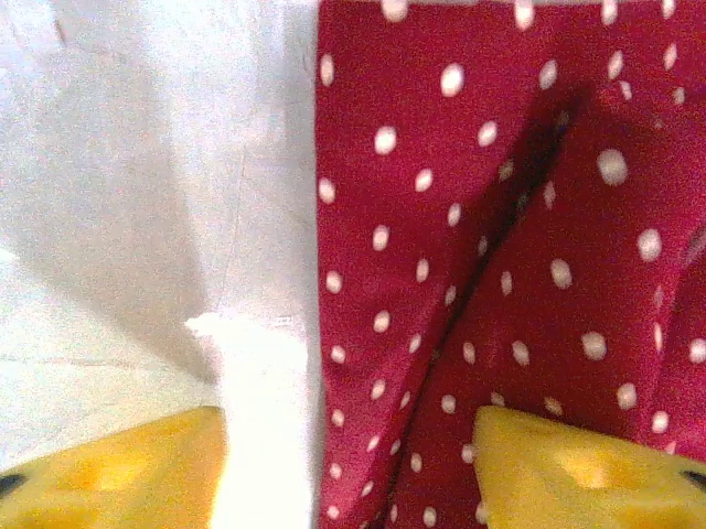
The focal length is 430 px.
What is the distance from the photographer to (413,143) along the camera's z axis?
0.07 m

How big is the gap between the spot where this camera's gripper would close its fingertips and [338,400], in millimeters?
9

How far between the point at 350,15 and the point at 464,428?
0.09 m

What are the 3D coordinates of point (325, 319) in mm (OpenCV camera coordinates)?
(-4, 11, 89)

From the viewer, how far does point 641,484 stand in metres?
0.06

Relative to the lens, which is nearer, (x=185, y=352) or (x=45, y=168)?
(x=45, y=168)

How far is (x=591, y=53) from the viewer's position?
3.01 inches

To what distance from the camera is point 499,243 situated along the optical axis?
93 mm

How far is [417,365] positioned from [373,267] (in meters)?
0.03

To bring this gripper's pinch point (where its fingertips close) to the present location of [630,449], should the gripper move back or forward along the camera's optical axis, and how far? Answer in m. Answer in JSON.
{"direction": "back", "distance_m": 0.023}

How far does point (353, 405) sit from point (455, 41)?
0.252 ft

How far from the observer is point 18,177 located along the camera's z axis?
63mm

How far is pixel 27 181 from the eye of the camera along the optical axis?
63 millimetres

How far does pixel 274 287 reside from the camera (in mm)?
85

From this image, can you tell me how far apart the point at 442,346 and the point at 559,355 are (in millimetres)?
28

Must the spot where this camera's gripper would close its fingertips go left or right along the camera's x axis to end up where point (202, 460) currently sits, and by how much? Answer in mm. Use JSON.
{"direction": "left", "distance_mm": 27}

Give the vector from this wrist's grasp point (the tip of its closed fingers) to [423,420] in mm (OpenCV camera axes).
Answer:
(19, 4, 16)

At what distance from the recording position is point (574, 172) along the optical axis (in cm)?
7.4

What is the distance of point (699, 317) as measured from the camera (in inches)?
3.53

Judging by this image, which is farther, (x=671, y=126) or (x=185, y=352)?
(x=185, y=352)

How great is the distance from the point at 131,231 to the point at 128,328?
0.02 meters

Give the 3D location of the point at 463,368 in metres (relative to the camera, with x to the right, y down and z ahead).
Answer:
(0.027, 0.023, 0.098)

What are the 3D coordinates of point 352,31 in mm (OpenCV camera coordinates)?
(1, -36, 66)

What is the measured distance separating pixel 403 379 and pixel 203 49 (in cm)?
7.7
